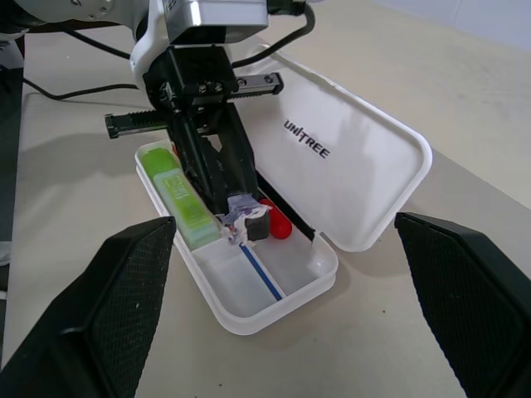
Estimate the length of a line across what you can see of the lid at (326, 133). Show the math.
Actual span ≈ 9.1 cm
Edge pixels: (281, 194), (356, 95)
Span in the image = √((356 − 281)² + (194 − 95)²) = 124 px
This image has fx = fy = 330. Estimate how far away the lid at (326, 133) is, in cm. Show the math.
Depth = focal length × actual span / span in the image = 330 × 9.1 / 124 = 24.2 cm
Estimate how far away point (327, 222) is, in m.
0.23
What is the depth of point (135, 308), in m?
0.07
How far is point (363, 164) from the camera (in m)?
0.21
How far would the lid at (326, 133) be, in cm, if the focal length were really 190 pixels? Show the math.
Depth = focal length × actual span / span in the image = 190 × 9.1 / 124 = 13.9 cm
